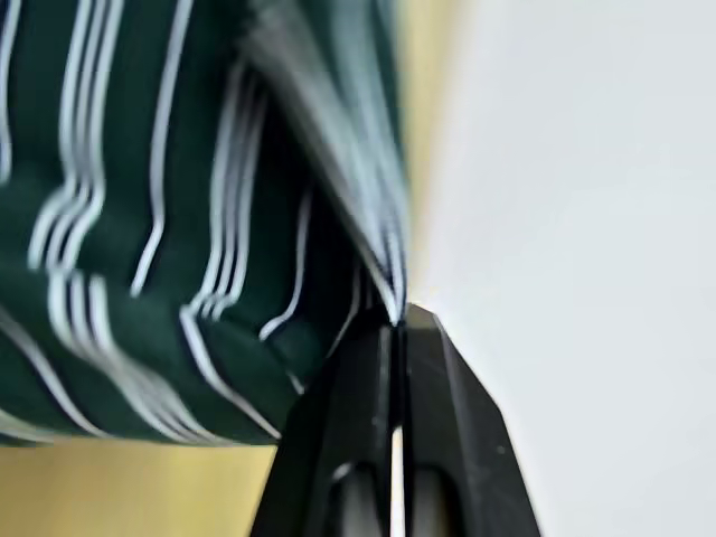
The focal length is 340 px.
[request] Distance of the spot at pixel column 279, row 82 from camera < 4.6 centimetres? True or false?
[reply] false
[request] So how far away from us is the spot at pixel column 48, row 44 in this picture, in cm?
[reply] 12
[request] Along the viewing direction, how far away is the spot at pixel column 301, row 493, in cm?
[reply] 5
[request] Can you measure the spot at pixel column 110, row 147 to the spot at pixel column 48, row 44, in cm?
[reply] 4
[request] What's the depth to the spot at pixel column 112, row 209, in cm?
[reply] 14
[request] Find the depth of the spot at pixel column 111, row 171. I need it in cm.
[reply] 14
